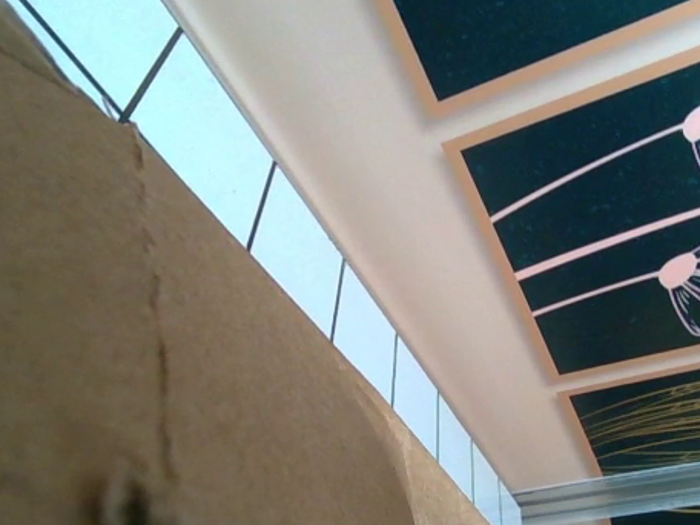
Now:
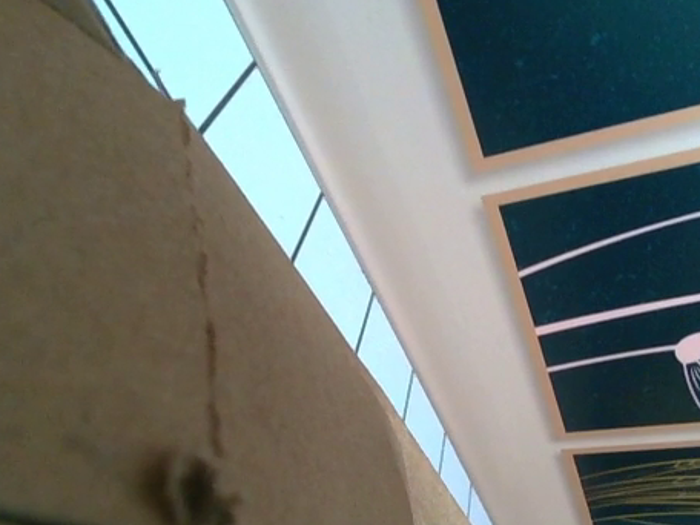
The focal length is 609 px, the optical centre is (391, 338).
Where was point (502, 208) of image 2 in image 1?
[465, 152]
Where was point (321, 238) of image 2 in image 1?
[280, 210]
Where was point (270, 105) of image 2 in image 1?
[205, 73]
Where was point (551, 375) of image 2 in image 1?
[537, 319]
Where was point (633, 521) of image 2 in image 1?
[636, 453]
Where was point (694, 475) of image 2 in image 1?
[692, 399]
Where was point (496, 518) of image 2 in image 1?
[501, 470]
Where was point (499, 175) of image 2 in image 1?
[457, 118]
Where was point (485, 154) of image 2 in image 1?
[439, 97]
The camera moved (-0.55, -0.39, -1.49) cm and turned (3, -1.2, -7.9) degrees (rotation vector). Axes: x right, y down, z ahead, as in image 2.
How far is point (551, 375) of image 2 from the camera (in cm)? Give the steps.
Same point in image 1: (537, 319)
Lens distortion: small
Without the rotation = (537, 319) rotated by (-3, 1.2, 7.9) degrees = (550, 372)
Disparity in y = 372 - 375 = -3 px, too small to triangulate
Depth by eye ~ 60.6 cm
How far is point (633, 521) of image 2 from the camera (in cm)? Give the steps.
Same point in image 1: (636, 453)
Lens distortion: small
Without the rotation = (636, 453) rotated by (-3, 1.2, 7.9) degrees = (633, 522)
Disparity in y = 522 - 521 = 1 px, too small to triangulate
Depth by eye ~ 78.3 cm
